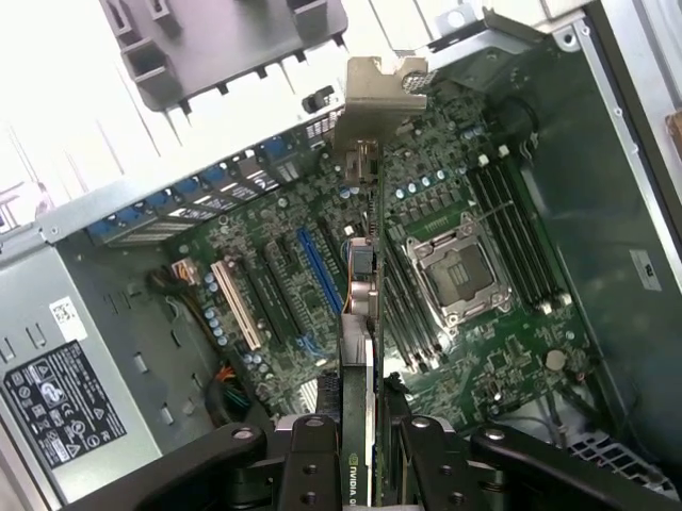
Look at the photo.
Question: Has the black label at (63, 399) got more than 40cm of space between it and the camera?
A) Yes B) No
Answer: B

Question: Of the two, point (407, 382) and the power supply at (112, 303), which is closest to the camera?
A) the power supply at (112, 303) B) point (407, 382)
Answer: A

Question: From where this photo was taken, how far away is the gpu at (361, 409)?
A) 13.1cm B) 21.7cm
Answer: A

Question: What's the depth to point (265, 241)?
A) 38.7cm B) 72.5cm C) 20.6cm
Answer: A

Question: From where this photo was taken, how far away is point (37, 98)?
A) 21.9cm B) 126.8cm C) 39.4cm D) 70.7cm
Answer: C

Question: Do you think point (288, 227) or point (613, 227) is closer to the camera?
A) point (288, 227) B) point (613, 227)
Answer: B

